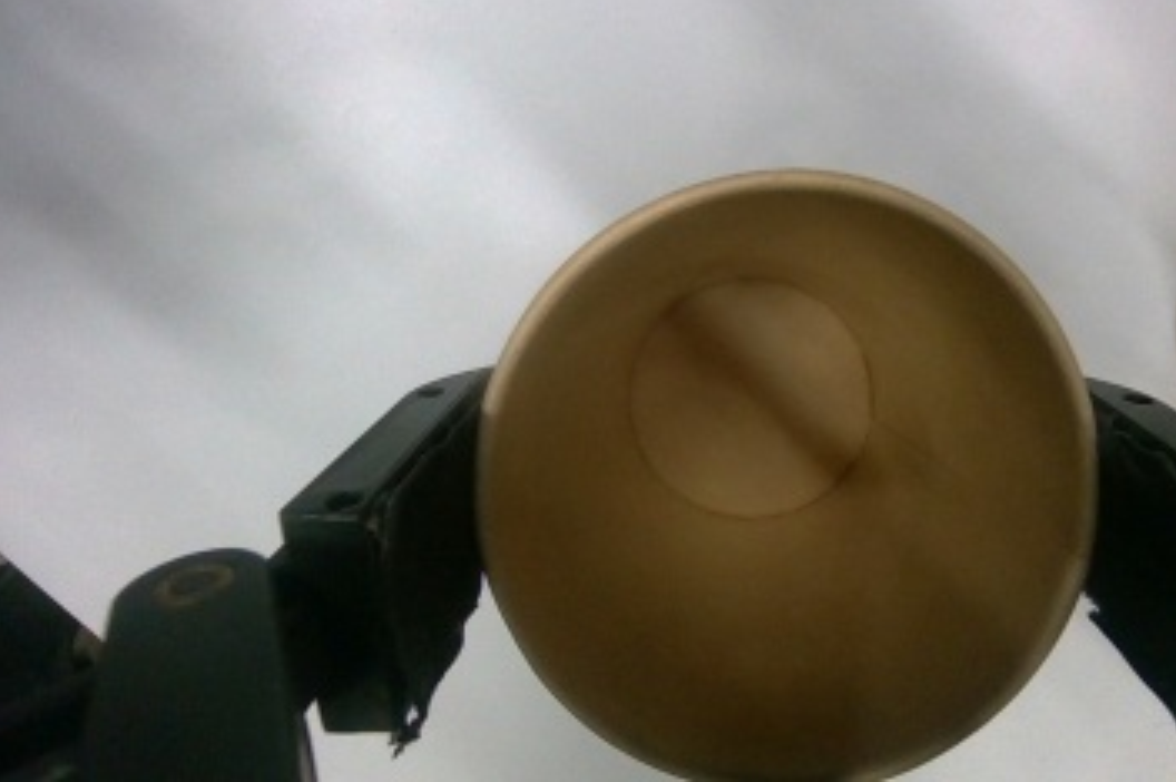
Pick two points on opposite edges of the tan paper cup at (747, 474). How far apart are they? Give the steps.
Real size ≈ 6.6 cm
Edge pixels: (479, 474), (1090, 474)
Apparent size = 1090 − 479 = 611 px
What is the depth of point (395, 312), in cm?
20.7
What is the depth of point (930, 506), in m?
0.113
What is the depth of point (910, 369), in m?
0.123
